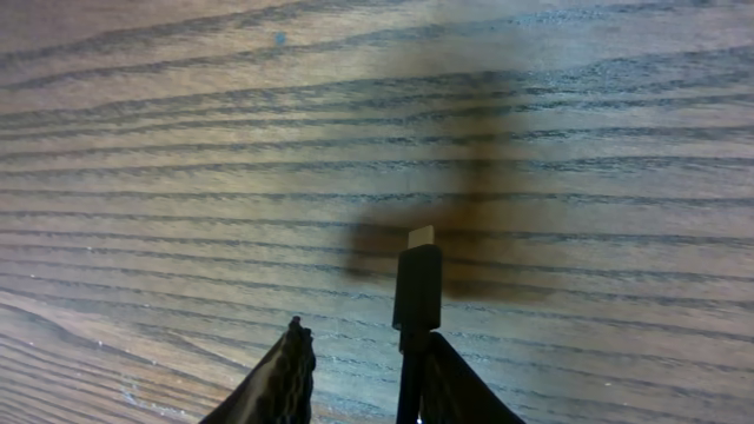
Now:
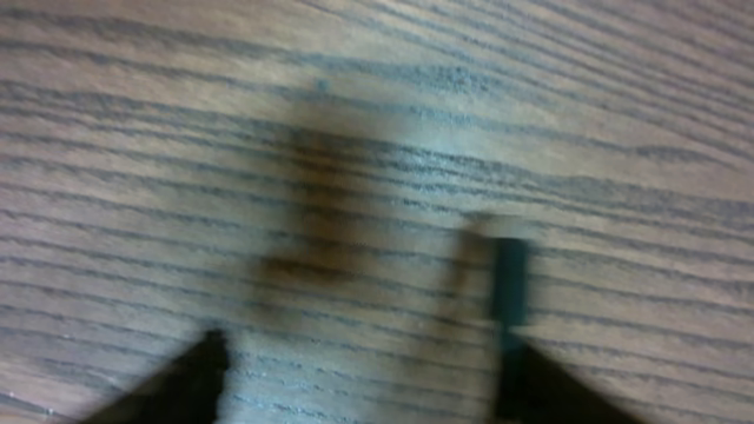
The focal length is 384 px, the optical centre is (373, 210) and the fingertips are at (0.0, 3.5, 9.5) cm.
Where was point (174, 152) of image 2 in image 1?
[177, 139]
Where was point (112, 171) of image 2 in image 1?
[138, 167]
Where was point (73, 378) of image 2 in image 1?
[160, 338]
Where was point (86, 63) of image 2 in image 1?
[97, 78]
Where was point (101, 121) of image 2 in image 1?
[121, 126]
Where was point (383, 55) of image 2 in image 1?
out of view
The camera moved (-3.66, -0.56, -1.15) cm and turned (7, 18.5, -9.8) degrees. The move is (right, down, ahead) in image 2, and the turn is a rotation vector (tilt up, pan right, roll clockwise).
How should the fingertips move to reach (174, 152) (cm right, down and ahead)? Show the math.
In image 1: (177, 139)
Lens distortion: small
With the camera's turn undone = (177, 139) rotated by (-7, -18.5, 9.8) degrees = (7, 123)
Disparity in x = 7 - 174 = -167 px
Pixels from centre = 7 - 373 = -366 px
Depth = (focal length * move right - pixels from centre * move ahead) / disparity = (384 * (-3.66) - (-366) * (-1.15)) / (-167) = (-1405.44 - 420.9) / (-167) = -1826.34 / (-167) = 10.9 cm
Right of the camera = (x - centre x) * depth / focal length = (174 - 373) * 10.9 / 384 = -5.6 cm
Down from the camera = (y - centre y) * depth / focal length = (152 - 210) * 10.9 / 384 = -1.6 cm
From the fingertips = (right, down, depth) - fingertips = (-5.6, -1.6, 10.9) - (0.0, 3.5, 9.5) = (-5.6, -5.1, 1.4) cm
Is that point where the fingertips would close? no
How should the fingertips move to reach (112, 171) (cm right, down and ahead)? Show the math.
In image 1: (138, 167)
Lens distortion: small
With the camera's turn undone = (138, 167) rotated by (-7, -18.5, 9.8) degrees = (-65, 144)
Disparity in x = -65 - 112 = -177 px
Pixels from centre = -65 - 373 = -438 px
Depth = (focal length * move right - pixels from centre * move ahead) / disparity = (384 * (-3.66) - (-438) * (-1.15)) / (-177) = (-1405.44 - 503.7) / (-177) = -1909.14 / (-177) = 10.8 cm
Right of the camera = (x - centre x) * depth / focal length = (112 - 373) * 10.8 / 384 = -7.3 cm
Down from the camera = (y - centre y) * depth / focal length = (171 - 210) * 10.8 / 384 = -1.1 cm
From the fingertips = (right, down, depth) - fingertips = (-7.3, -1.1, 10.8) - (0.0, 3.5, 9.5) = (-7.3, -4.6, 1.3) cm
Is that point where the fingertips would close? no
